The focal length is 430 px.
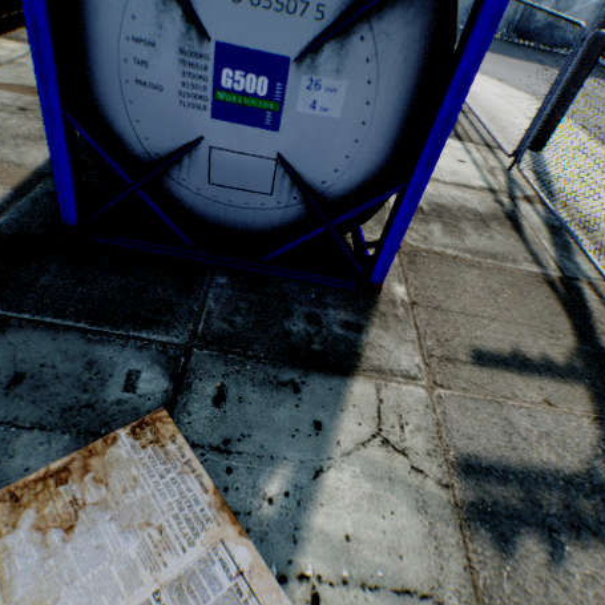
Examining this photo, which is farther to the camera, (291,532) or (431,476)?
(431,476)

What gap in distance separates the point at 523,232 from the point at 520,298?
1.60m

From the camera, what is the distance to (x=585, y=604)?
98.3 inches

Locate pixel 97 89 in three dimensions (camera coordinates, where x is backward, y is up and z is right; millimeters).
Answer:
(-3044, 1576, -1517)

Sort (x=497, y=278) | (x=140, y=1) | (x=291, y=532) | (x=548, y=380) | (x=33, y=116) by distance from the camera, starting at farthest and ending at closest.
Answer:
1. (x=33, y=116)
2. (x=497, y=278)
3. (x=548, y=380)
4. (x=140, y=1)
5. (x=291, y=532)

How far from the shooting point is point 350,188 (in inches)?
138

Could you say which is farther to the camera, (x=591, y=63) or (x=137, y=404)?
(x=591, y=63)

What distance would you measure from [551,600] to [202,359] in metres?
2.53

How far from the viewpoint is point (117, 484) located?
2386 millimetres

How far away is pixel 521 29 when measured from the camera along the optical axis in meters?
22.3

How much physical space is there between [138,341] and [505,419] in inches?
112

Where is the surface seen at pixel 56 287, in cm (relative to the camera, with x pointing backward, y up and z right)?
(-331, 12, -195)

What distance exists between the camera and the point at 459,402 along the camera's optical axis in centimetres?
336

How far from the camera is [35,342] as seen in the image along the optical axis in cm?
291

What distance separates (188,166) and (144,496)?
2355mm

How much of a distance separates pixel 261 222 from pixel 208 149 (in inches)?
32.2

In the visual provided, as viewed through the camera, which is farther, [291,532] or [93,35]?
[93,35]

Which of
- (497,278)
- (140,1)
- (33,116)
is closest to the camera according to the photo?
(140,1)

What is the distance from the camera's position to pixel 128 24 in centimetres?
270

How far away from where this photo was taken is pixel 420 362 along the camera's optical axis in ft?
11.8

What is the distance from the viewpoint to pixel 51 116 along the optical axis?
9.98 feet

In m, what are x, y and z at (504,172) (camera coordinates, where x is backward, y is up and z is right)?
(-7.24, 2.22, 3.41)

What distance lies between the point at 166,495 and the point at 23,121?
16.6 ft
